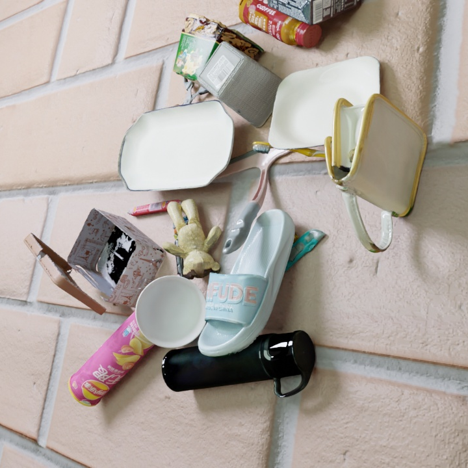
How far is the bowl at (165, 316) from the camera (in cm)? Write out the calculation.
Edges: (169, 275), (169, 348)
True size across the view ≈ 12.3 cm
Size in pixels = 348 − 275 = 73 px
Focal length ≈ 600 px
Distance = focal length × true size / size in pixels = 600 × 12.3 / 73 = 101.1 cm
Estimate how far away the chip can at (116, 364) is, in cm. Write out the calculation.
Edges: (141, 331), (74, 399)
True size across the view ≈ 17.0 cm
Size in pixels = √((141 − 74)² + (399 − 331)²) = 95 px
Distance = focal length × true size / size in pixels = 600 × 17.0 / 95 = 107.4 cm
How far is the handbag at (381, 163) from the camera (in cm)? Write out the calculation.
Edges: (394, 104), (362, 245)
True size across the view ≈ 18.3 cm
Size in pixels = √((394 − 362)² + (245 − 104)²) = 145 px
Distance = focal length × true size / size in pixels = 600 × 18.3 / 145 = 75.7 cm
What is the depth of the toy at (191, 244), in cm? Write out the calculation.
Edges: (191, 199), (191, 279)
True size across the view ≈ 13.8 cm
Size in pixels = 279 − 199 = 80 px
Distance = focal length × true size / size in pixels = 600 × 13.8 / 80 = 103.5 cm
